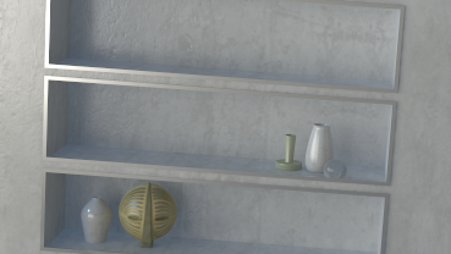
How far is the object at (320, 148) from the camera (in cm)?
299.8
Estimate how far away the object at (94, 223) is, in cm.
305.8
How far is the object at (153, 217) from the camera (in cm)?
302.5
